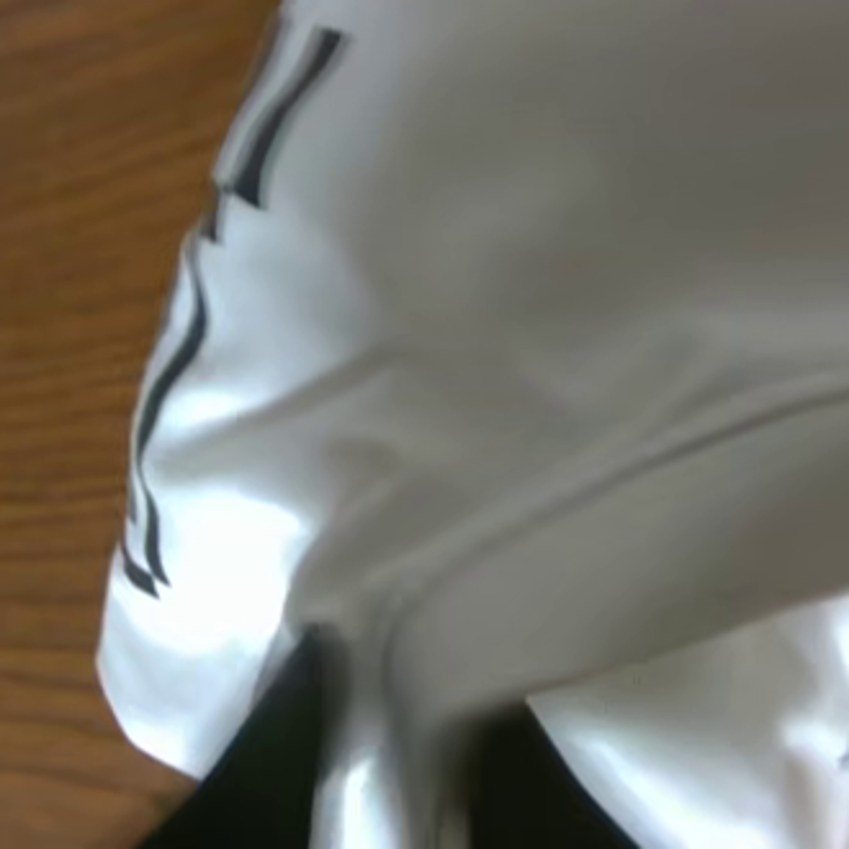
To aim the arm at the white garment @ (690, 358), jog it 50mm to the right and 16mm up.
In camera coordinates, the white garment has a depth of 140mm.
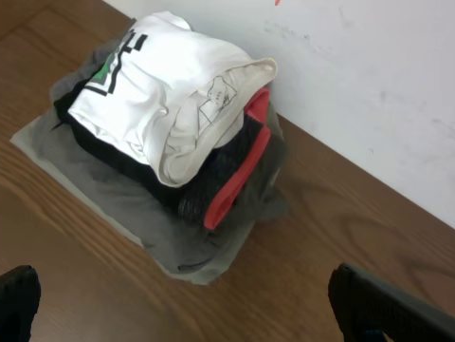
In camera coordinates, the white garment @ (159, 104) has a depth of 356mm.
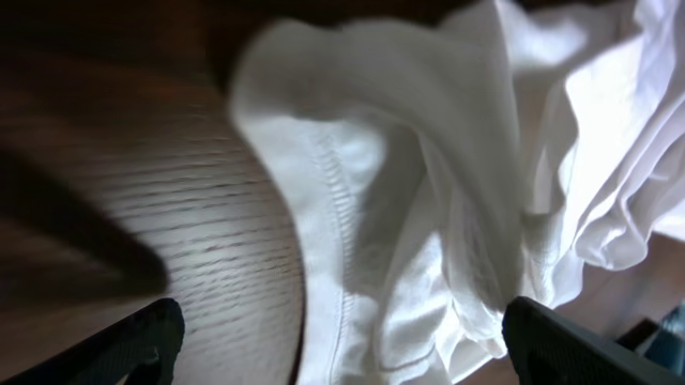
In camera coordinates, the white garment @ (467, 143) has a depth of 112mm.
